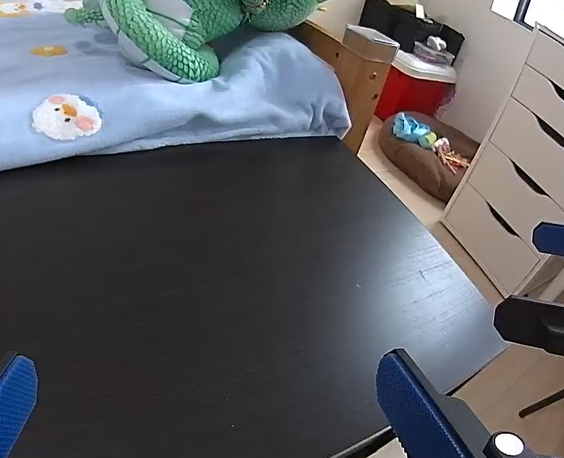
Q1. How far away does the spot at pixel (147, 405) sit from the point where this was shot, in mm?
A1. 255

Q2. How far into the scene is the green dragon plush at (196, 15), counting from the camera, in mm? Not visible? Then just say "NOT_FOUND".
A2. 520

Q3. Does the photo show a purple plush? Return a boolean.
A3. false

